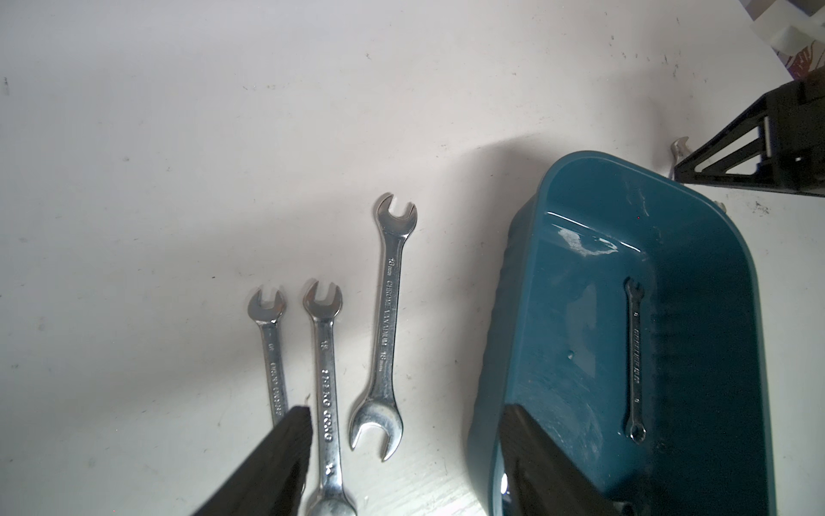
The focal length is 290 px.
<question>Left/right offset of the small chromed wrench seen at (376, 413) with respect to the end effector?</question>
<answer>Left by 0.022 metres.</answer>
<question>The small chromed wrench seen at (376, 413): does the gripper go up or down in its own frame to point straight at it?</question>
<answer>Down.</answer>
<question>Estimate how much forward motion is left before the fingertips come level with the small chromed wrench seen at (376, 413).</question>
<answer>Approx. 0.066 metres.</answer>
